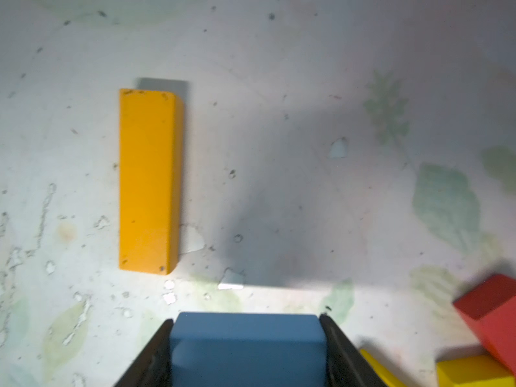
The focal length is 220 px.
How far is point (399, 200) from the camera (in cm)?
12.0
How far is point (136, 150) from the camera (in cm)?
11.2
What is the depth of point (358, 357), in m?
0.069
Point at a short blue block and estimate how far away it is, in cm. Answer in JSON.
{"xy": [247, 350], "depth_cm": 7.5}
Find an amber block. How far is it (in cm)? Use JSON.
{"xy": [147, 178], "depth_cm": 11.4}
